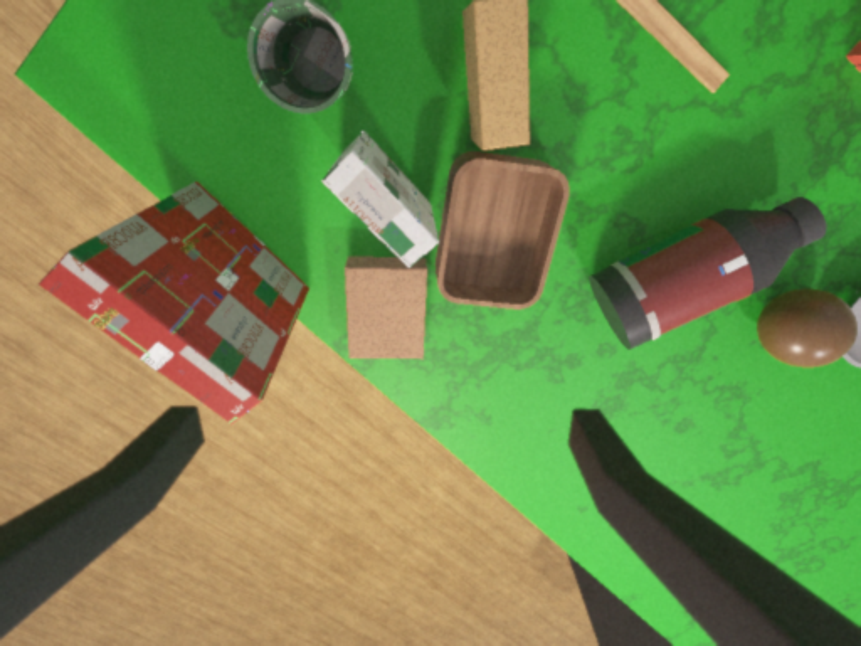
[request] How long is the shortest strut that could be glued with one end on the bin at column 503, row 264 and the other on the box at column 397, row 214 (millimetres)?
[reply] 9
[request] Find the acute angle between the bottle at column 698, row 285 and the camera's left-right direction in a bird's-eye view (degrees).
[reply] 29
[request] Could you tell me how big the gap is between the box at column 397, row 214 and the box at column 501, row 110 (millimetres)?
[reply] 46
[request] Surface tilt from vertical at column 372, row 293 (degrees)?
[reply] 90
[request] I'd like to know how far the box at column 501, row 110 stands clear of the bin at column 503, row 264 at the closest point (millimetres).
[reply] 7
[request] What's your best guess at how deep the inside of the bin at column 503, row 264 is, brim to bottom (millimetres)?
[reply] 27
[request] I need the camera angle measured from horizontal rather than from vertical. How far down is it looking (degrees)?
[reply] 61
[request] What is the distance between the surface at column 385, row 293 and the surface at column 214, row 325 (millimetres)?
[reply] 118
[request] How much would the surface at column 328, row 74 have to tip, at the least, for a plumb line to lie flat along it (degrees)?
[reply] 89
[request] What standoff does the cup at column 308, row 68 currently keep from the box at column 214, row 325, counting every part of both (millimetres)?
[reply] 83
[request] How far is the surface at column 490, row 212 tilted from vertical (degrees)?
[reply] 90
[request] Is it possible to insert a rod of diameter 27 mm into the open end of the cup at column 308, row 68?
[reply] Yes
